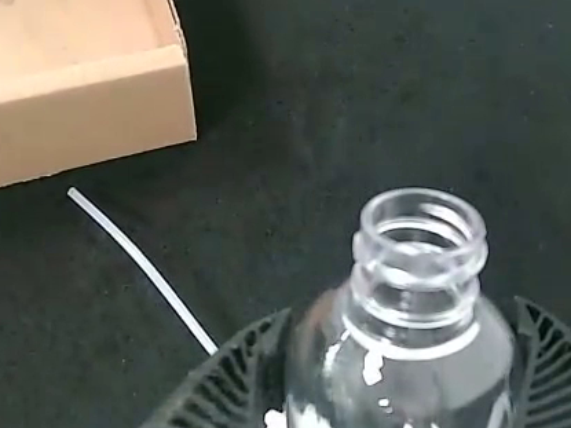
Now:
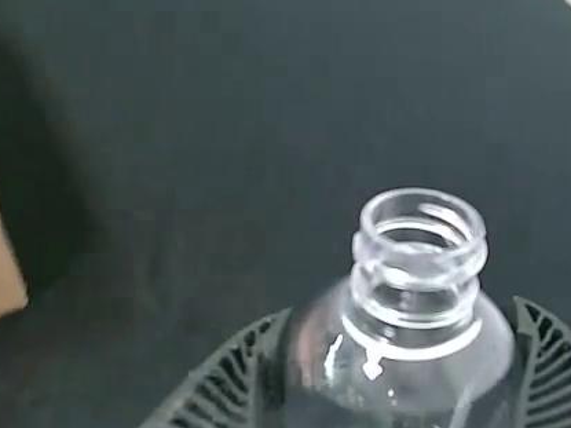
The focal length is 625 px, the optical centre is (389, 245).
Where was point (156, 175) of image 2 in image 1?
[318, 25]
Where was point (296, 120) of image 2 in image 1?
out of view
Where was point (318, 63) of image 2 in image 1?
out of view
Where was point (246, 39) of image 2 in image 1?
out of view
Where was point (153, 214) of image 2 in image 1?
[313, 65]
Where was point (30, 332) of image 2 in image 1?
[201, 165]
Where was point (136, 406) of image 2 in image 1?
[288, 248]
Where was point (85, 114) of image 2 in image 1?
out of view
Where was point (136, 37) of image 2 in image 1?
out of view
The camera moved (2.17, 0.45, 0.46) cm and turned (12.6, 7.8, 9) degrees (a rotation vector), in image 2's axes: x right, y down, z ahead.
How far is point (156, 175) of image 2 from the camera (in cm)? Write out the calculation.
In image 1: (318, 25)
Lens distortion: small
With the camera's turn undone = (318, 25) rotated by (-12.6, -7.8, -9) degrees = (213, 186)
Parallax in x = 213 - 156 = 57 px
Pixels from centre = 213 - 389 = -176 px
Depth = (focal length · move right - pixels from centre · move ahead) / parallax = (625 · 2.17 - (-176) · 0.46) / 57 = (1356.25 - (-80.96)) / 57 = 1437.21 / 57 = 25.2 cm
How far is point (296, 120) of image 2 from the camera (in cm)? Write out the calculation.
In image 1: out of view, so can't triangulate
Estimated depth ≈ 29.2 cm
